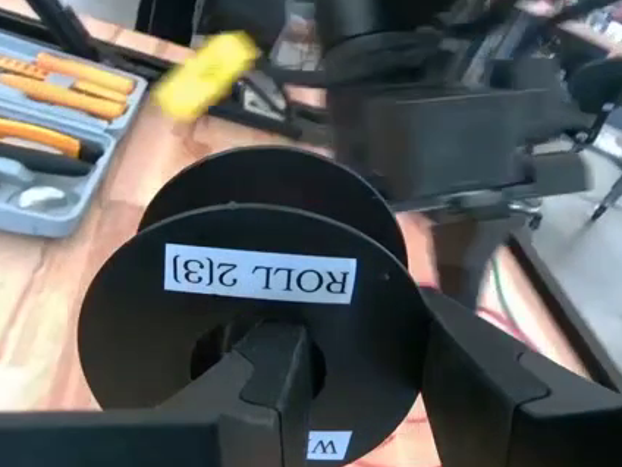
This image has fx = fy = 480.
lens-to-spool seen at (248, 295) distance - 4 inches
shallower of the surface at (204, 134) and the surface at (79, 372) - the surface at (79, 372)
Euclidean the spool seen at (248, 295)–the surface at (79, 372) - 9 inches
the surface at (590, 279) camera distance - 99 inches
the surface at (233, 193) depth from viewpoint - 4 inches
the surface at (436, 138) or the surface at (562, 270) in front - the surface at (436, 138)
